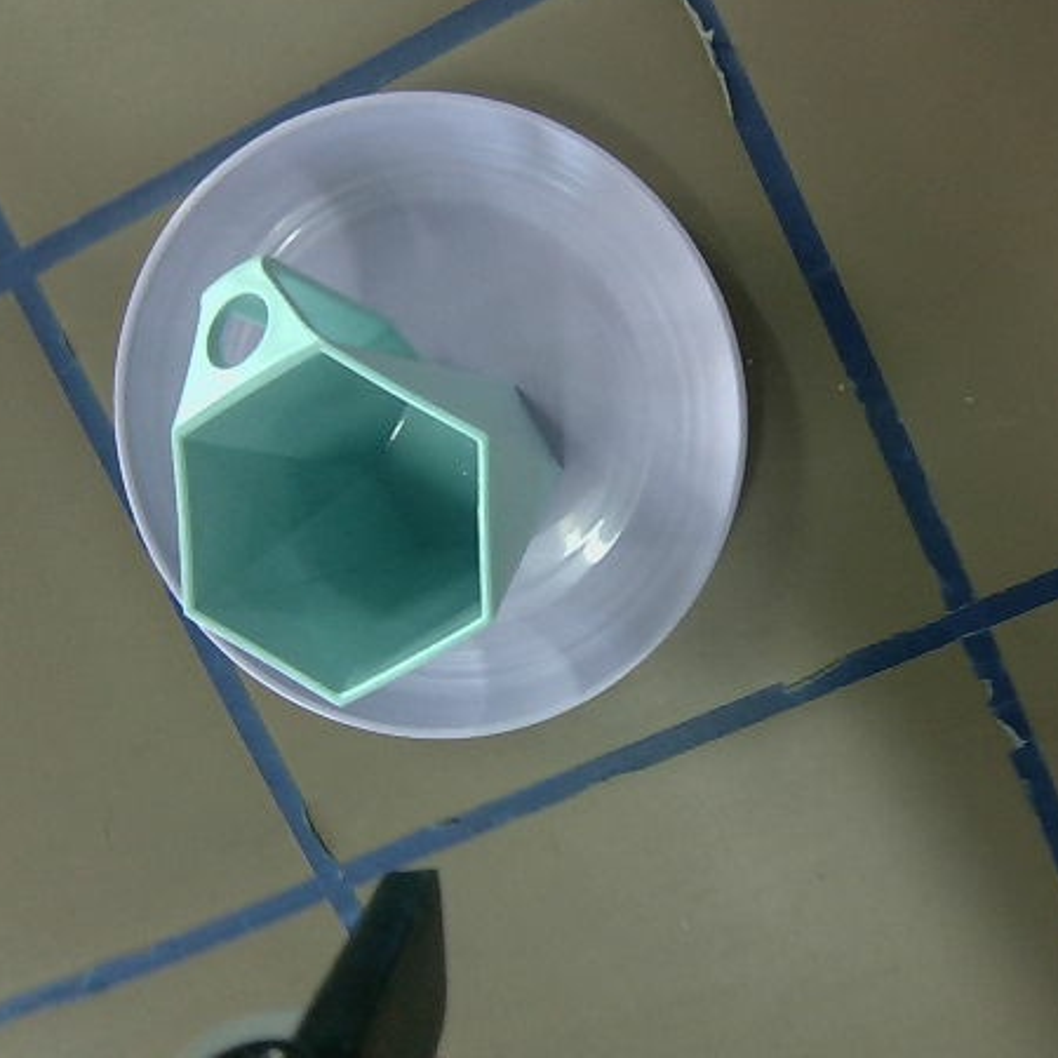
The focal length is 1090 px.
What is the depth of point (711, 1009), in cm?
38.5
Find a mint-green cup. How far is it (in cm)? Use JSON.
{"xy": [365, 483], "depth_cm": 34.8}
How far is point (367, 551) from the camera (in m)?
0.33
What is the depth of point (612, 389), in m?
0.35
